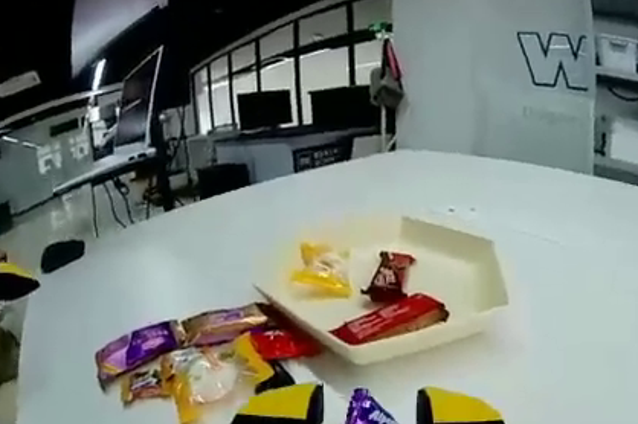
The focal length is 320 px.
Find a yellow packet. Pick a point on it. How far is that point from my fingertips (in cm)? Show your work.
Where the fingertips would meet: at (391, 373), depth ≈ 12.8 cm
Yellow packet: at (324, 272), depth ≈ 28.0 cm
Ahead = object depth − fingertip depth = 28.0 − 12.8 = 15.2 cm
Right of the fingertips ≈ -4.7 cm
Down from the fingertips ≈ -2.9 cm
Total distance = √(ahead² + right² + down²) = √(15.2² + (-4.7)² + (-2.9)²) = 16.2 cm
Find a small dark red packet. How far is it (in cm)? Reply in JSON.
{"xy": [388, 279], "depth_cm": 27.0}
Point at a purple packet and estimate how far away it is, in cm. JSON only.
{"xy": [151, 340], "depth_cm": 20.1}
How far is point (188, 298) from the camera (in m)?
0.288
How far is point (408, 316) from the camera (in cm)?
22.2
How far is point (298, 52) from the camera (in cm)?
380.2
